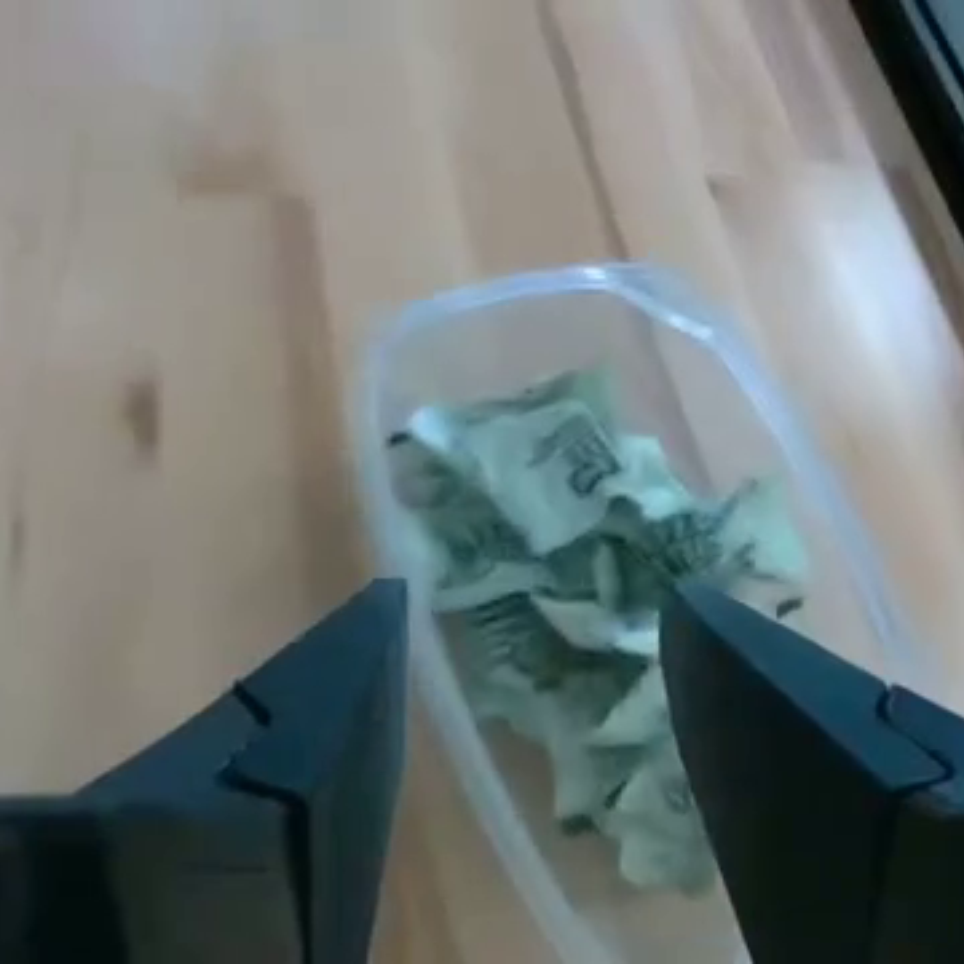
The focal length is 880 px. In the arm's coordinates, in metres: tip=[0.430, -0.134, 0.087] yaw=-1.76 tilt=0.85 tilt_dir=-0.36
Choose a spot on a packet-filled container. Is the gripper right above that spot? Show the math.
Packet-filled container: pixel (486, 338)
Spot straight below the gripper: (435, 756)
Error right in the picture ≈ 0.011 m
Error up in the picture ≈ 0.112 m
Picture right, in the arm's axes = (cos(yaw), sin(yaw)) = (cos(-1.76), sin(-1.76)) = (-0.188, -0.982)
Picture up, in the arm's axes = (-sin(yaw), cos(yaw)) = (0.982, -0.188)
Move = error right × picture right + error up × picture up = 0.011 × (-0.188, -0.982) + 0.112 × (0.982, -0.188) = (0.108, -0.032) m
Target = tip + move = (0.430, -0.134) + (0.108, -0.032) = (0.538, -0.166) m
Distance to move = √(0.108² + (-0.032)²) = 0.113 m
Lined up (within 0.02 m)? 0.113 ≥ 0.02, so no
